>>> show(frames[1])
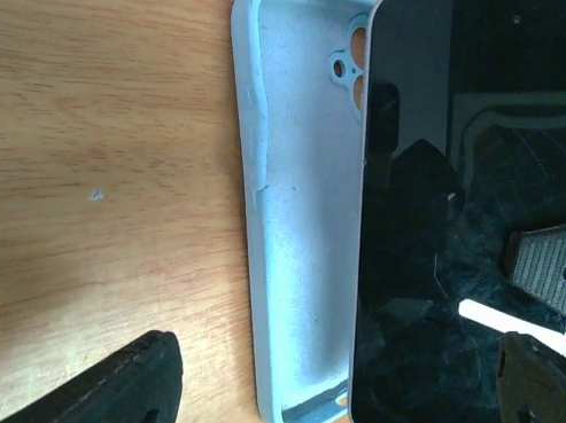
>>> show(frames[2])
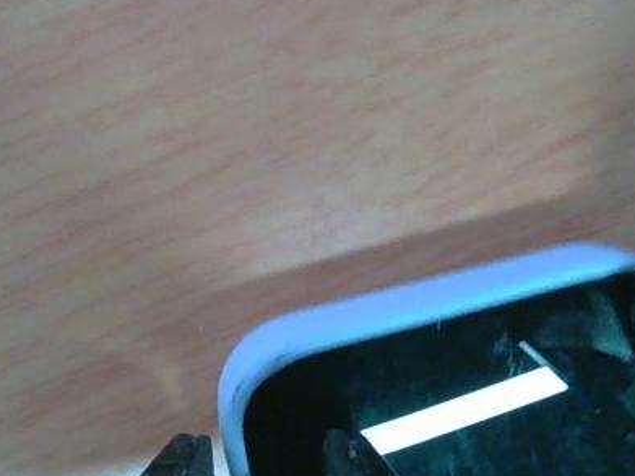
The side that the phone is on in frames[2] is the right.
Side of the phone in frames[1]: right.
